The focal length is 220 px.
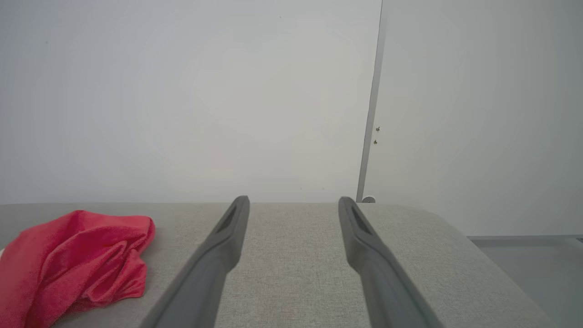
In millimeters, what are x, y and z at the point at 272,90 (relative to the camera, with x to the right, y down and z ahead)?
(-44, -170, 532)

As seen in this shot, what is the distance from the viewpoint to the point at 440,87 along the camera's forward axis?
0.58 m

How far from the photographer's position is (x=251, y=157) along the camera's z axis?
1.954 feet

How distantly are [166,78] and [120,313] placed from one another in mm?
460

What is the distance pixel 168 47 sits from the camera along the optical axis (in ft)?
1.58

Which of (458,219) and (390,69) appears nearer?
(390,69)

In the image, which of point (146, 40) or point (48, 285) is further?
point (146, 40)

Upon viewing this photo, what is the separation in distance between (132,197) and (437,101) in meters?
0.87

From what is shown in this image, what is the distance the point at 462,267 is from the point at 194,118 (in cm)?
59.1

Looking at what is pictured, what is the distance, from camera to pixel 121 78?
0.50 meters

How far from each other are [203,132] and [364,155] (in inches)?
16.74

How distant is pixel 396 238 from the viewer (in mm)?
363

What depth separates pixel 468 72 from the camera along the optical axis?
568 mm

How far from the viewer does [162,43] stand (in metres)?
0.48

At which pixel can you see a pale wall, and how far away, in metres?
[182, 91], 0.521 metres

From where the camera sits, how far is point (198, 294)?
0.220 ft

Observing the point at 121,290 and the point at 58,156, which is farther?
the point at 58,156

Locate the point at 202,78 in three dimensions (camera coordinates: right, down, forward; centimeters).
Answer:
(-20.3, -19.3, 51.2)
